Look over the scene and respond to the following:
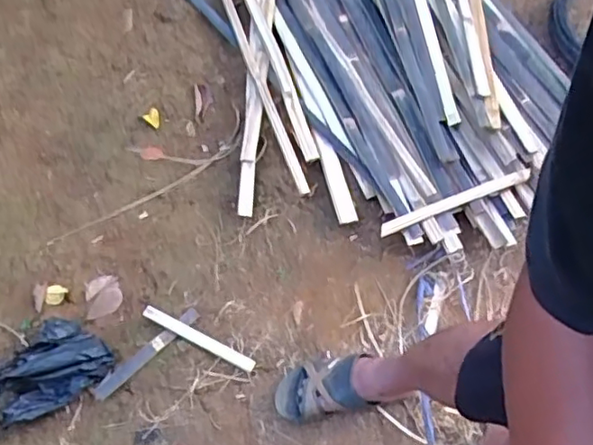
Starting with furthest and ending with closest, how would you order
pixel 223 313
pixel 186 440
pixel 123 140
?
1. pixel 123 140
2. pixel 223 313
3. pixel 186 440

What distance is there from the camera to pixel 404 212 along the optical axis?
1289 mm

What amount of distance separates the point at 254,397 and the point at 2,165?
30.50 inches

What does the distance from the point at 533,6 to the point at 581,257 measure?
4.889 ft

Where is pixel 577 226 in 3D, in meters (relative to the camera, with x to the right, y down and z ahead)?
(0.132, 0.002, 0.294)

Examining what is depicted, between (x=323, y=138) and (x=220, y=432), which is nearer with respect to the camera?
(x=220, y=432)

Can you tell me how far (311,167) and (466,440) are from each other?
62.8 cm

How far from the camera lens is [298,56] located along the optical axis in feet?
4.823

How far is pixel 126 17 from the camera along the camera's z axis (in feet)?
5.066

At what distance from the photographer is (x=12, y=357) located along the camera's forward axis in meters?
1.196

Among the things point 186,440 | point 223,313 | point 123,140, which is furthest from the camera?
point 123,140

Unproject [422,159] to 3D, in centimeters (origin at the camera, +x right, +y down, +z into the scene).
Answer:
(26.7, -13.3, 133.2)

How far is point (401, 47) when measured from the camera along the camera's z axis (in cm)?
145.6

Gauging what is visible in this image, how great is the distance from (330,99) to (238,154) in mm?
243

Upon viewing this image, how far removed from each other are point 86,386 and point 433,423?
2.165 ft

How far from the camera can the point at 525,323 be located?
0.370 meters

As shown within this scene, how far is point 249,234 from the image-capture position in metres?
1.315

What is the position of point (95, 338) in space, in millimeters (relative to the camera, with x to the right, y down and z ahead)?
(-397, 229, 1219)

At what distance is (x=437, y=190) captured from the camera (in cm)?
129.7

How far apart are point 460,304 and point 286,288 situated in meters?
0.358

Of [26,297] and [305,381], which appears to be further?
[26,297]

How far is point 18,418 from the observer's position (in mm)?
1128

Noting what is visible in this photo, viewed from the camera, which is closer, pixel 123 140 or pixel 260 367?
pixel 260 367
